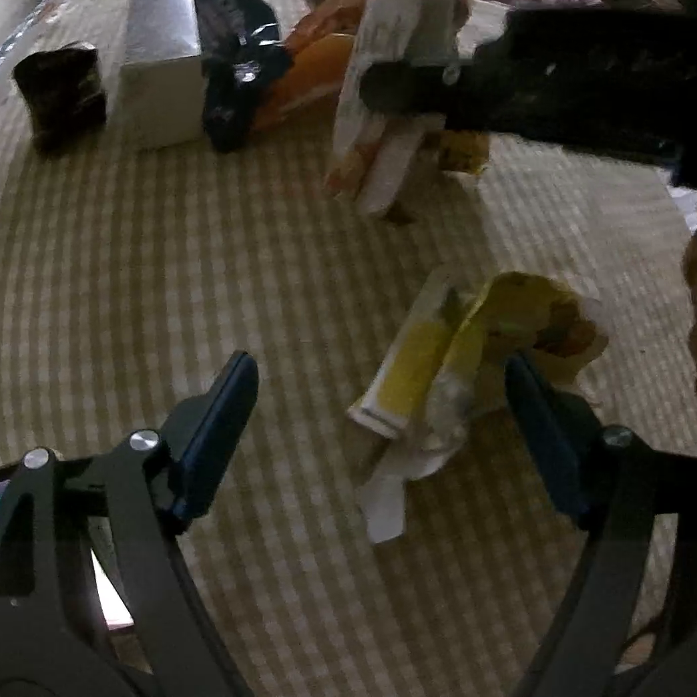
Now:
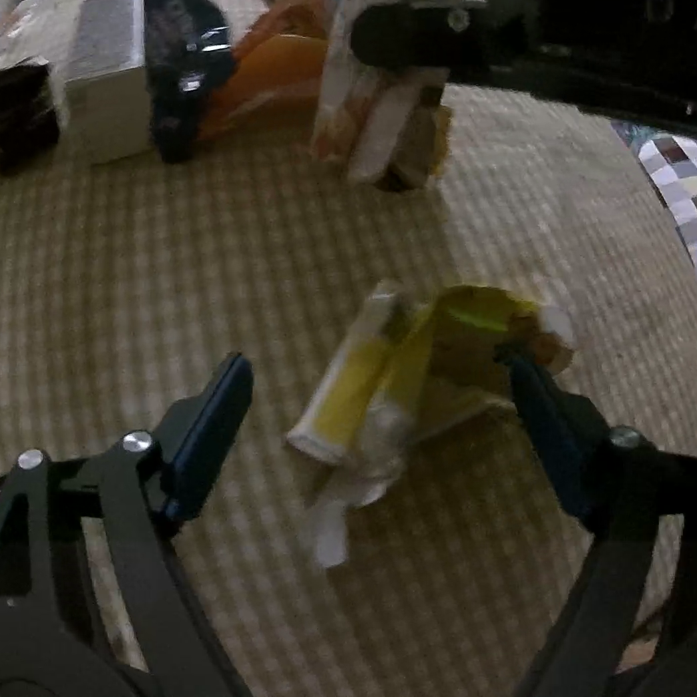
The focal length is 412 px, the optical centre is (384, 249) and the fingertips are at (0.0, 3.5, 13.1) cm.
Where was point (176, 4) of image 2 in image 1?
out of view
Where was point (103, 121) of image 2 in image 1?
[157, 107]
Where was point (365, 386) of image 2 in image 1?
[424, 364]
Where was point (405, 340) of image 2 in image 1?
[461, 323]
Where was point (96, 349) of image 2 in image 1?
[144, 329]
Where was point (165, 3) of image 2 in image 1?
out of view
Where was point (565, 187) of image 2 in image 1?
[593, 192]
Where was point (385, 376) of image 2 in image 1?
[444, 355]
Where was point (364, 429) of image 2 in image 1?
[429, 400]
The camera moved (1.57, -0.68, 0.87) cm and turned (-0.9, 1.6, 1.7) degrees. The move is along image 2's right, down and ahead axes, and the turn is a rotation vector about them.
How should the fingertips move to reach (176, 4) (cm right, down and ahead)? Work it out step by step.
In image 1: out of view, so can't triangulate
Depth ≈ 17.7 cm
Right of the camera ≈ -11.6 cm
Down from the camera ≈ -13.6 cm
Offset = (right, down, depth) − fingertips = (-11.6, -13.6, 17.7) − (0.0, 3.5, 13.1) = (-11.6, -17.1, 4.6) cm
If I closed now, would that point be between the fingertips? no
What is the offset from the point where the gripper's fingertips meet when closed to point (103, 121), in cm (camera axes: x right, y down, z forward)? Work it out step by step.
In image 1: (157, 107)
Lens distortion: too large to triangulate
Depth ≈ 14.7 cm
Right of the camera ≈ -12.7 cm
Down from the camera ≈ -5.8 cm
Offset = (right, down, depth) − fingertips = (-12.7, -5.8, 14.7) − (0.0, 3.5, 13.1) = (-12.7, -9.3, 1.6) cm
If I closed now, would that point be between the fingertips? no
